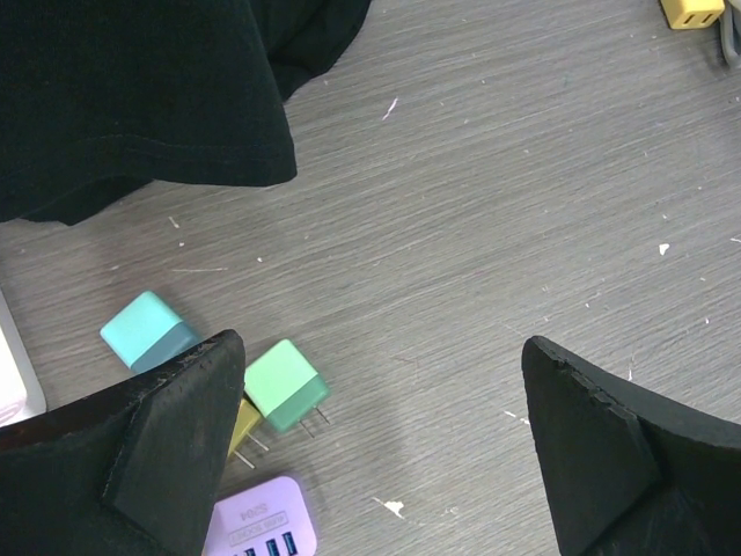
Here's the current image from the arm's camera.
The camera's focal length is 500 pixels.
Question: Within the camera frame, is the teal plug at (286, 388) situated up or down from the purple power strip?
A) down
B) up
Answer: B

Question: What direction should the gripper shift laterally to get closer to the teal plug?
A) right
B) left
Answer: B

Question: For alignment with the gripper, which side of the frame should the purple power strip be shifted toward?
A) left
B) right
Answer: B

